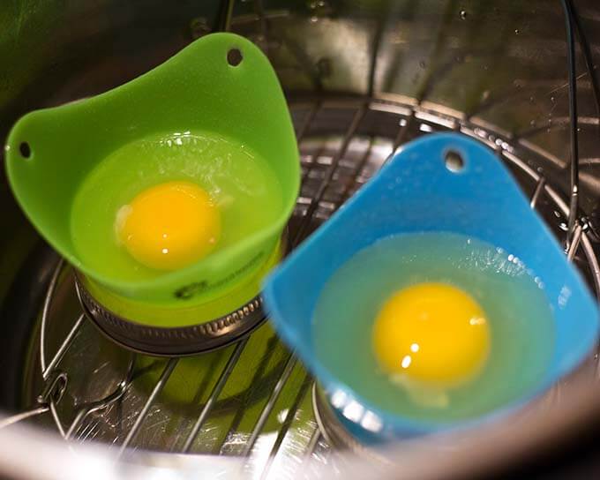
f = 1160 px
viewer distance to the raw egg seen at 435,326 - 35.7 centimetres
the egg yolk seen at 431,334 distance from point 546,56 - 14.0 centimetres
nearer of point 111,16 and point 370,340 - Point 370,340
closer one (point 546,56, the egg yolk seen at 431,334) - The egg yolk seen at 431,334
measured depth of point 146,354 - 40.7 centimetres
